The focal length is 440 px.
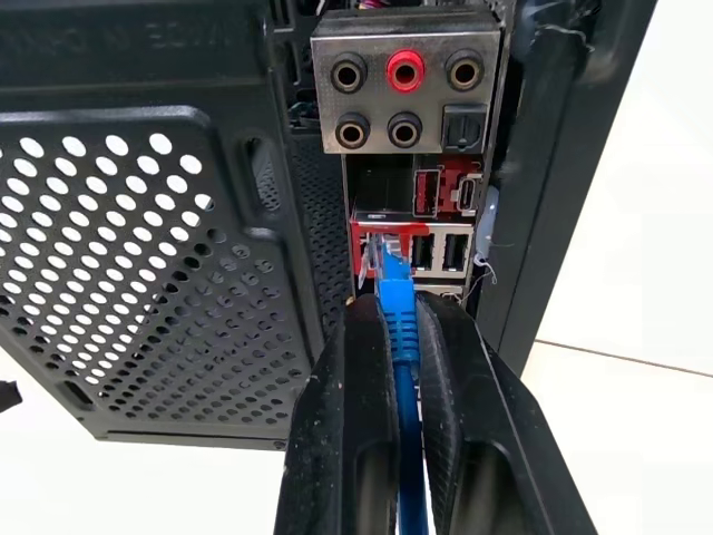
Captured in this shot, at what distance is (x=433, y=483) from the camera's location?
6.9cm

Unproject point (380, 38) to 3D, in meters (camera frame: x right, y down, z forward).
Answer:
(0.006, -0.046, 0.088)

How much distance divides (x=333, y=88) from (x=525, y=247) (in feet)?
0.216

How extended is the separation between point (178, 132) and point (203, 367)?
0.098 meters

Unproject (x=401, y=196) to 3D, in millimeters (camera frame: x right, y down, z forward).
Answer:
(14, -20, 123)

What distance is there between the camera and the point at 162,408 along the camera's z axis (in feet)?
0.622

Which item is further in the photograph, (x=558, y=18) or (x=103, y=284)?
(x=103, y=284)

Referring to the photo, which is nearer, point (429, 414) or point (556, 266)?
point (429, 414)

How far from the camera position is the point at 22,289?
0.141m

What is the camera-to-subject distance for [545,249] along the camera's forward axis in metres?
0.119

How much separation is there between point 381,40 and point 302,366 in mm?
114

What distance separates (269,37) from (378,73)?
0.023 m

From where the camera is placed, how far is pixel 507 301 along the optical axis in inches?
5.26

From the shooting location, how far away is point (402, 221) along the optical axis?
0.121 metres

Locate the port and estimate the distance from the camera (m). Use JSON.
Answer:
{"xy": [423, 253], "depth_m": 0.129}

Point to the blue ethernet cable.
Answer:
(396, 307)

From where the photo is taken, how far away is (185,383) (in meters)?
0.175

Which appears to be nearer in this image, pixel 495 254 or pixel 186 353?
pixel 495 254

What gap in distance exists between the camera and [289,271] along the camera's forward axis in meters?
0.129
